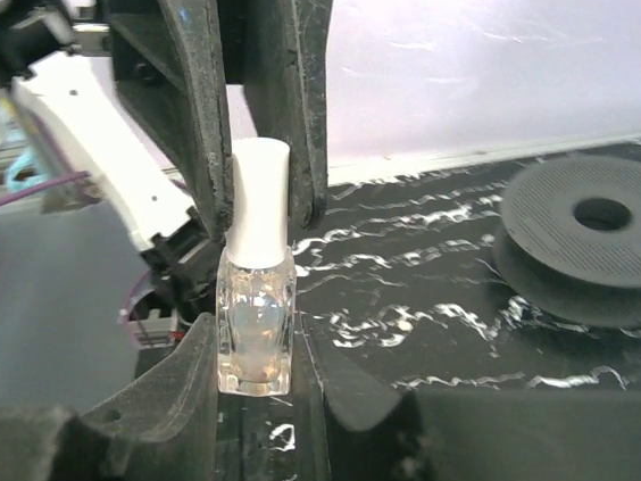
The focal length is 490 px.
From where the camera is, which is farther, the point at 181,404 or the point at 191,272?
the point at 191,272

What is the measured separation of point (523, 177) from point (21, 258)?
0.702m

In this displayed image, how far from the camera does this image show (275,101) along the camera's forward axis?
0.127 meters

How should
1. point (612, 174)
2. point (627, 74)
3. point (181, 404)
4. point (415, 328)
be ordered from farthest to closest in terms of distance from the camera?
point (627, 74), point (612, 174), point (415, 328), point (181, 404)

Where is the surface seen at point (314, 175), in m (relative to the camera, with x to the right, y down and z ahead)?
(-0.002, -0.015, 0.117)

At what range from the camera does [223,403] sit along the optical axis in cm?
51.1

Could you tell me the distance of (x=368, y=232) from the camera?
664mm

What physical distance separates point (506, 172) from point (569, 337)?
0.274m

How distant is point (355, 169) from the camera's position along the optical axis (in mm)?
763

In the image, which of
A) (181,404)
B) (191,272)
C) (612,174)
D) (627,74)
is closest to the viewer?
(181,404)

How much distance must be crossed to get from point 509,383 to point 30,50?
0.542m

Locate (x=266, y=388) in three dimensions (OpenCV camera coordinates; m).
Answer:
(-0.015, 0.040, 0.130)

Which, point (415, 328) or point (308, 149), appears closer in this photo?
point (308, 149)

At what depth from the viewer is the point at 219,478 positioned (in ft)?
1.491

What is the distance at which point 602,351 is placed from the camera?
0.511 meters

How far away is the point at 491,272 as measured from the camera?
595mm

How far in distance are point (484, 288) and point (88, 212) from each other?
600mm

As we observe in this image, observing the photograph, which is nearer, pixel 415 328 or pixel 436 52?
pixel 415 328

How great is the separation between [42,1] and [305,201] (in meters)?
0.434

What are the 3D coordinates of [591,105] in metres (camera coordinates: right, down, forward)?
(0.411, -0.206, 0.804)

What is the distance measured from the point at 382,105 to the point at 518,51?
0.650 feet

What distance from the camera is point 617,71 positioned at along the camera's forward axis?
76.7 centimetres

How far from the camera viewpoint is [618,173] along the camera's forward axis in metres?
0.590
